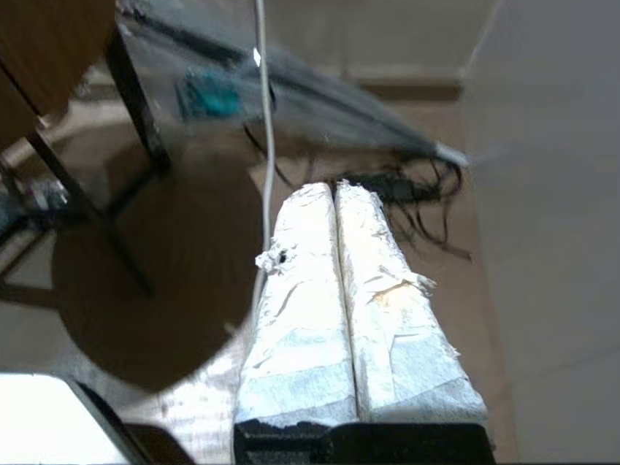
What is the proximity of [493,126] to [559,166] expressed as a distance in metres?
0.198

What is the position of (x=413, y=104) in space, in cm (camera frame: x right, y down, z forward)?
(19.1, -23.8, 87.6)

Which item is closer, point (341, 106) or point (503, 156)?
point (503, 156)

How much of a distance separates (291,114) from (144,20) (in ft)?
0.863

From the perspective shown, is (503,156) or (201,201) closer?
(503,156)

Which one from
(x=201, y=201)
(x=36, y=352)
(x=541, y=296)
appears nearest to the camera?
(x=541, y=296)

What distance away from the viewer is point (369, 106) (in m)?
0.794

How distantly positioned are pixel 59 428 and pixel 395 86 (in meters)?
0.728

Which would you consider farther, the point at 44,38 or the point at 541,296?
the point at 541,296

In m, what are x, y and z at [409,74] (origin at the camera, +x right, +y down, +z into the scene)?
(0.174, -0.279, 0.833)

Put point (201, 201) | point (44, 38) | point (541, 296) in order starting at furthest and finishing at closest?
point (201, 201), point (541, 296), point (44, 38)

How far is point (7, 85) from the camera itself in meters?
0.287

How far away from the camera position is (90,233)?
754mm

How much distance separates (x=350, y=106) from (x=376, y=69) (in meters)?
0.098

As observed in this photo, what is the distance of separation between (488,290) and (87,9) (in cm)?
63.9

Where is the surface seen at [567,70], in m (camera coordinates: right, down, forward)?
(0.280, -0.177, 0.518)

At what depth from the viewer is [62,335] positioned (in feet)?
2.237

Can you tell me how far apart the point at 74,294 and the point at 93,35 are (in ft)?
1.584

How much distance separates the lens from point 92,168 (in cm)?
80.6

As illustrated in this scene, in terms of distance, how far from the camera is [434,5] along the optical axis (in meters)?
0.703

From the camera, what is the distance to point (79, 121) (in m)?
0.847

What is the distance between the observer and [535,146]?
588mm

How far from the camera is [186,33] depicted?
695 mm
